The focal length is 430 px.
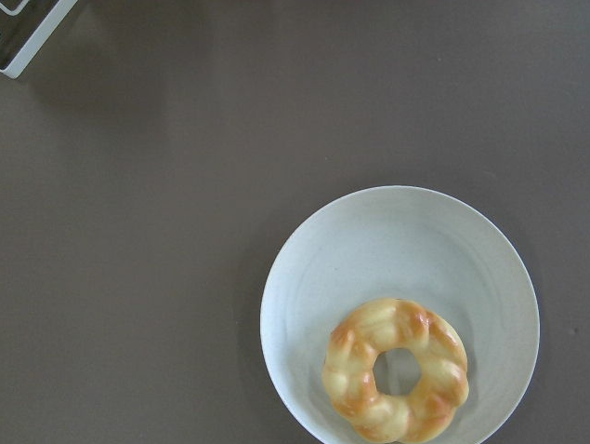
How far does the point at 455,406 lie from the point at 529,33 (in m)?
0.301

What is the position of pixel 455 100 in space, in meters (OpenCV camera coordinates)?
(0.131, -0.099, 0.353)

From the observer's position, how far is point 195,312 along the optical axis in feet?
1.132

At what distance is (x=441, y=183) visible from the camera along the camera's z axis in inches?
13.66

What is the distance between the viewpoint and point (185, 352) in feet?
1.121

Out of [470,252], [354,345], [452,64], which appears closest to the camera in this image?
[354,345]

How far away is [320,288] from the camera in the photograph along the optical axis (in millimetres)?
341

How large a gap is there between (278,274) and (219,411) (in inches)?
4.62

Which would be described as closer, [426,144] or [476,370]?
[476,370]

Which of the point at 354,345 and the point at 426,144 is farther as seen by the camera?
the point at 426,144

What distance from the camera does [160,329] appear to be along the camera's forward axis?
344 millimetres

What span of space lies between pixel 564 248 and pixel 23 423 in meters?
0.449

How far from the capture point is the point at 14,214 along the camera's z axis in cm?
35.8

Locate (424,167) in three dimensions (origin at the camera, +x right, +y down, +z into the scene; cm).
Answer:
(10.4, -4.4, 34.9)

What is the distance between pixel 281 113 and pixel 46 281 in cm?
23.6

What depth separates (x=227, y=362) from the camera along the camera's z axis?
0.340 metres

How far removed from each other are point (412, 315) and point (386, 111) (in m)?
0.164

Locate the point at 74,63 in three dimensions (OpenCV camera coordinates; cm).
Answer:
(-18.8, -13.5, 36.9)

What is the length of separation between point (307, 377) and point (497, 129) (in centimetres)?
24.8

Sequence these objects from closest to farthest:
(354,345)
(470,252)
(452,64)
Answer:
(354,345)
(470,252)
(452,64)

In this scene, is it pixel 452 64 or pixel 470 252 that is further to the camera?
pixel 452 64

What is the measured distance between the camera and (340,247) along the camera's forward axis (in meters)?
0.343

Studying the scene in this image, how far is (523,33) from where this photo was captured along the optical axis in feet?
1.169
